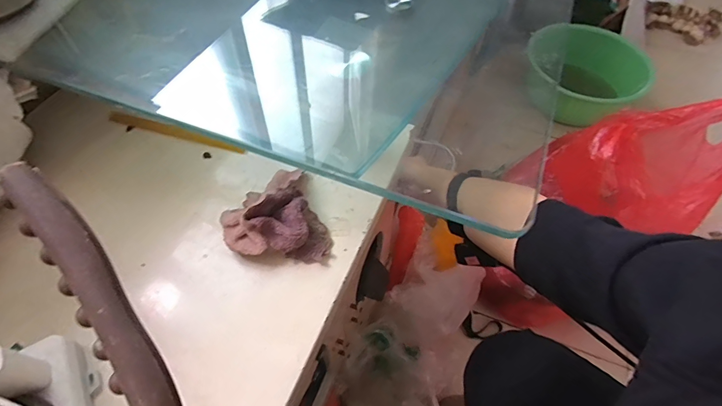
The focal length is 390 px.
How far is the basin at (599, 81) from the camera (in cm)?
114.9
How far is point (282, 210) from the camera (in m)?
0.374
